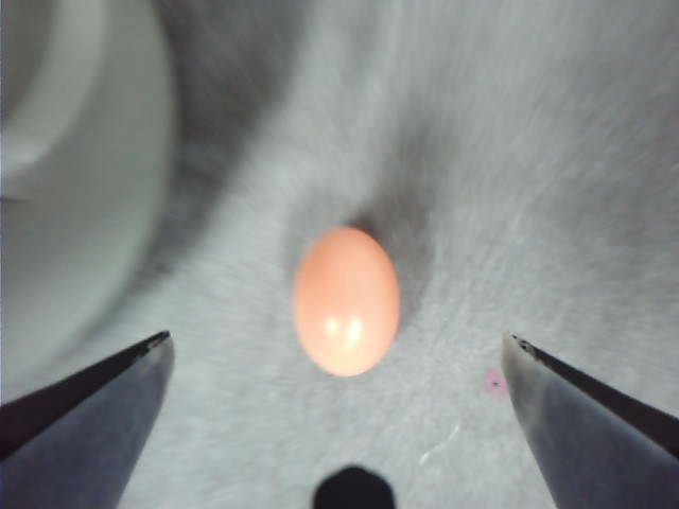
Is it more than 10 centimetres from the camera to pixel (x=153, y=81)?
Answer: Yes.
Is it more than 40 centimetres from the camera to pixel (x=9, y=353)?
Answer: No.
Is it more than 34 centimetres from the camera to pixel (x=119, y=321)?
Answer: No.
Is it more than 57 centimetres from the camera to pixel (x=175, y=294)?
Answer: No.
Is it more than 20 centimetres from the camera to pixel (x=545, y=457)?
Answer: No.
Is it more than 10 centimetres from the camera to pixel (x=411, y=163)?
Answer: Yes.
